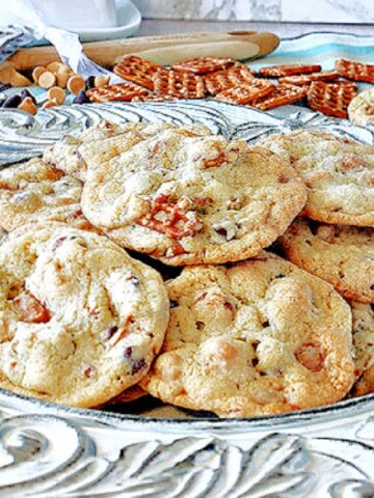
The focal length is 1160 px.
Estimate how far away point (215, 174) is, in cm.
44.6
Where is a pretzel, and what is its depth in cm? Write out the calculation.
Location: (170, 219)
Edges: (147, 214), (202, 228)
Apparent size = sqrt((202 - 147)^2 + (228 - 214)^2) = 57 px
True size: about 2.1 cm
Depth = focal length * true size / apparent size = 1160 * 2.1 / 57 = 42.7 cm
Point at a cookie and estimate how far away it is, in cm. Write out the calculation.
Location: (190, 196)
Edges: (84, 192), (302, 202)
Apparent size = sqrt((302 - 84)^2 + (202 - 192)^2) = 218 px
True size: about 8.3 cm
Depth = focal length * true size / apparent size = 1160 * 8.3 / 218 = 44.2 cm
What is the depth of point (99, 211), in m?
0.44
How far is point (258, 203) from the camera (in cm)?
43.8
